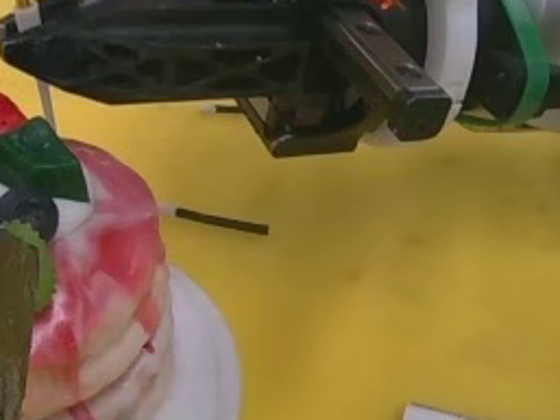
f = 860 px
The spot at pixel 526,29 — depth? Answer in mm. The depth is 238 millimeters.
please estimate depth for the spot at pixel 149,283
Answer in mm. Looks like 213 millimeters.
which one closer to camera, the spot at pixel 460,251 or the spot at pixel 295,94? Going with the spot at pixel 295,94.
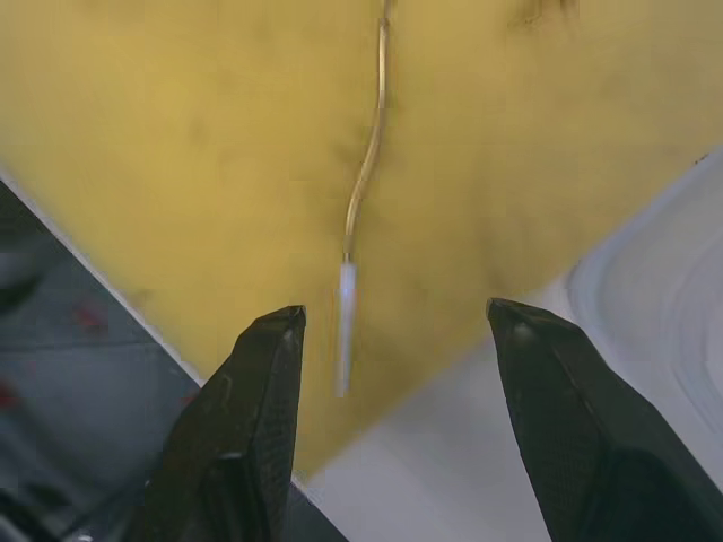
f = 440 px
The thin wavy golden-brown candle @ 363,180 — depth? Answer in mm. The depth is 133 millimeters.
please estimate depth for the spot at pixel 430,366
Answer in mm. Looks like 146 millimeters.
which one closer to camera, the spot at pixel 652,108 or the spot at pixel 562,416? Going with the spot at pixel 562,416.
